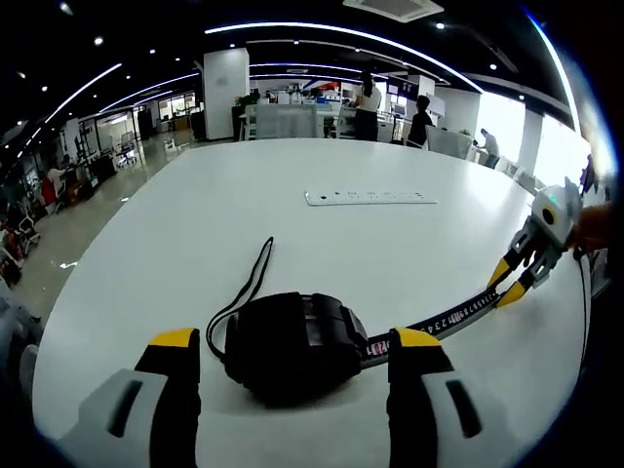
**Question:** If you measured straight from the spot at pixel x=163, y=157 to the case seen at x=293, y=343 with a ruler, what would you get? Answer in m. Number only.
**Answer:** 4.61

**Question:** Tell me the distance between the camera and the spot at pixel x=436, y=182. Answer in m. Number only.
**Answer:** 0.50

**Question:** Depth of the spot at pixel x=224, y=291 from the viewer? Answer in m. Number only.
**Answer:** 0.20

